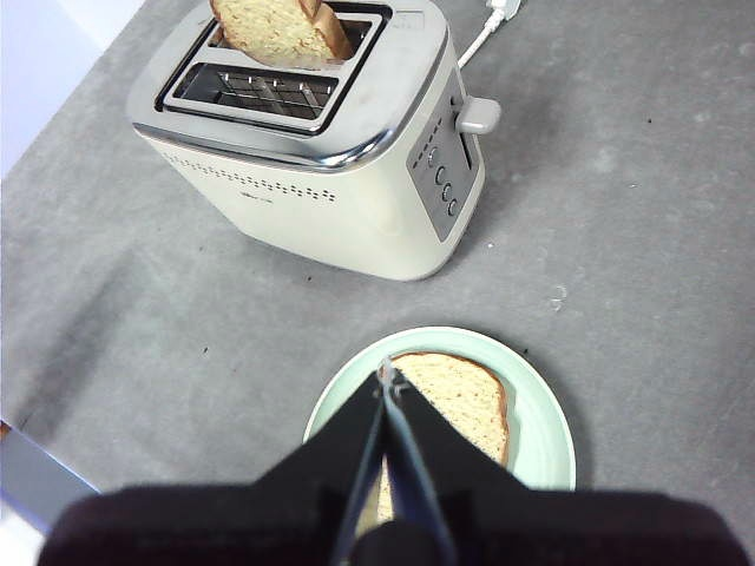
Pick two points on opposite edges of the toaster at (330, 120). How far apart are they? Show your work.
Actual size: about 28.8 cm
Endpoints: (141, 73), (482, 158)
Size in pixels = sqrt((482 - 141)^2 + (158 - 73)^2) = 351 px
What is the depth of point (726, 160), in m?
0.438
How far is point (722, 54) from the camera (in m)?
0.484
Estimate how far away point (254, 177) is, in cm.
38.5
